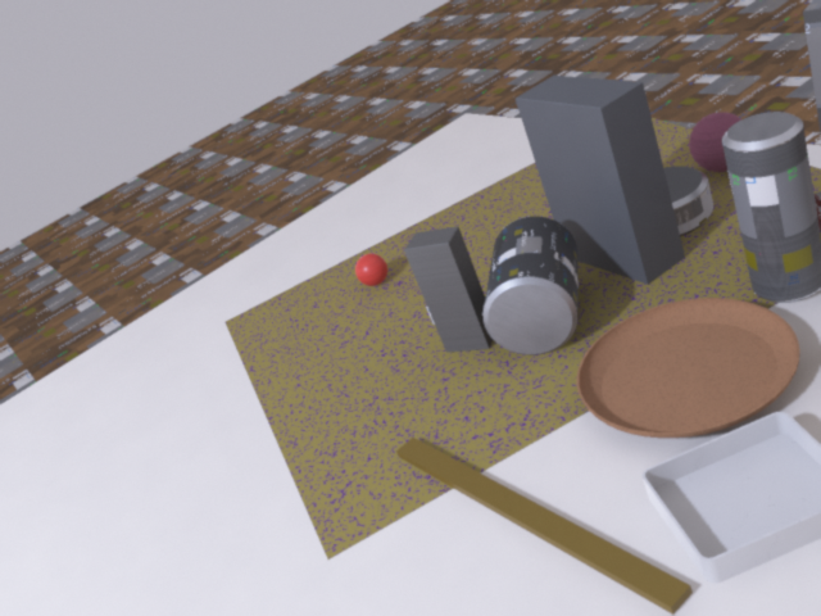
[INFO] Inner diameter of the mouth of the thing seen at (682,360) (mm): 149
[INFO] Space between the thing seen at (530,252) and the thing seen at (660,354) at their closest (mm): 23
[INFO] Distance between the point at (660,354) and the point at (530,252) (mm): 131
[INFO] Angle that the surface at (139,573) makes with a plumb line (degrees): 90
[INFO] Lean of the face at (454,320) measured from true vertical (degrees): 0
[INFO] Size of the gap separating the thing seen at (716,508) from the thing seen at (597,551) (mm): 11
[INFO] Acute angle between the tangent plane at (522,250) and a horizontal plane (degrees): 4
